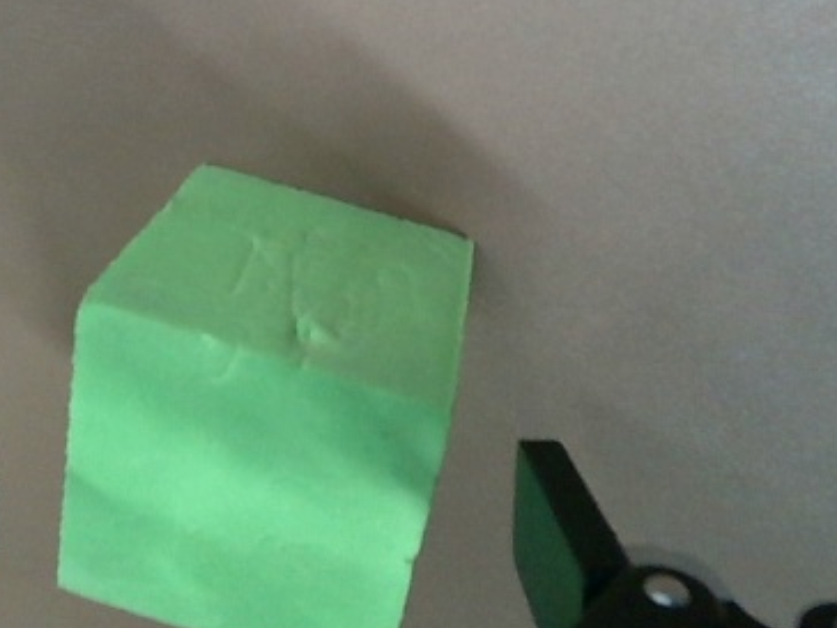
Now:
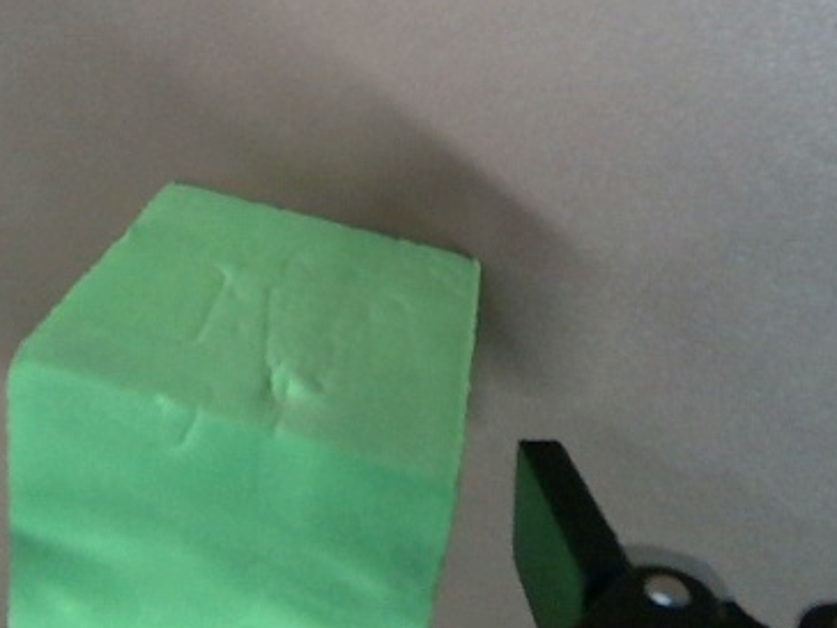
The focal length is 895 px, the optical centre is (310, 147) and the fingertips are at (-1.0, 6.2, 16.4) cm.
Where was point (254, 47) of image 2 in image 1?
[282, 46]
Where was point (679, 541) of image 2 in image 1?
[658, 518]
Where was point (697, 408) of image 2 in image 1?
[659, 376]
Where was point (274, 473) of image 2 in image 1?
[298, 400]
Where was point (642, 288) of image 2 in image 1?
[612, 268]
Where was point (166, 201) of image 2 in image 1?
[200, 179]
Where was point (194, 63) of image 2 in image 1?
[228, 59]
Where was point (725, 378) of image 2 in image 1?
[683, 350]
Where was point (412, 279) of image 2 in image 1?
[414, 252]
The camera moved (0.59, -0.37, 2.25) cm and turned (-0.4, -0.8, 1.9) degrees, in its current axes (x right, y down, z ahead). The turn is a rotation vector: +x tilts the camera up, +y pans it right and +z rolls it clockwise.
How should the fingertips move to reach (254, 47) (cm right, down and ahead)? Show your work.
Match in image 1: (282, 46)
Lens distortion: small
Corrected for the turn = (282, 46) rotated by (0.4, 0.8, -1.9) degrees = (291, 40)
Parallax in x = 291 - 254 = 37 px
Pixels from centre = 291 - 310 = -19 px
Depth = (focal length * move right - pixels from centre * move ahead) / parallax = (895 * 0.59 - (-19) * 2.25) / 37 = (528.05 - (-42.75)) / 37 = 570.8 / 37 = 15.4 cm
Right of the camera = (x - centre x) * depth / focal length = (254 - 310) * 15.4 / 895 = -1.0 cm
Down from the camera = (y - centre y) * depth / focal length = (47 - 147) * 15.4 / 895 = -1.7 cm
From the fingertips = (right, down, depth) - fingertips = (-1.0, -1.7, 15.4) - (-1.0, 6.2, 16.4) = (0.0, -7.9, -1.0) cm
If I closed now, would that point be between the fingertips? no
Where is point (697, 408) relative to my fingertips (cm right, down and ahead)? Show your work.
Match in image 1: (659, 376)
Lens distortion: small
Corrected for the turn = (659, 376) rotated by (0.4, 0.8, -1.9) degrees = (680, 359)
Parallax in y = 359 - 408 = -49 px
Pixels from centre = 359 - 147 = 212 px
Depth = (focal length * move down - pixels from centre * move ahead) / parallax = (895 * (-0.37) - 212 * 2.25) / (-49) = (-331.15 - 477) / (-49) = -808.15 / (-49) = 16.5 cm
Right of the camera = (x - centre x) * depth / focal length = (697 - 310) * 16.5 / 895 = 7.1 cm
Down from the camera = (y - centre y) * depth / focal length = (408 - 147) * 16.5 / 895 = 4.8 cm
From the fingertips = (right, down, depth) - fingertips = (7.1, 4.8, 16.5) - (-1.0, 6.2, 16.4) = (8.1, -1.4, 0.1) cm
If I closed now, would that point be between the fingertips? no
